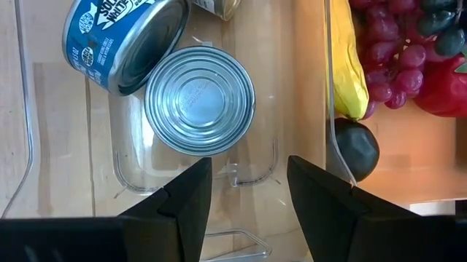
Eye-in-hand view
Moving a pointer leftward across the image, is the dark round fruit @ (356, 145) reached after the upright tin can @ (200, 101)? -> No.
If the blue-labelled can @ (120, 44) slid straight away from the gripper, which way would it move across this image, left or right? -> Left.
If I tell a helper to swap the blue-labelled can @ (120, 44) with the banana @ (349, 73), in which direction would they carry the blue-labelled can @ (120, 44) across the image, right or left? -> Right.
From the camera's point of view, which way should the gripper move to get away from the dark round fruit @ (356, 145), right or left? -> Left.
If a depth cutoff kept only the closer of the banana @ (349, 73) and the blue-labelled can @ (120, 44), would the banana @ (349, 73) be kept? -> No.
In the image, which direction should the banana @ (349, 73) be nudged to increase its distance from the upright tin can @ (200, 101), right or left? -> Right.
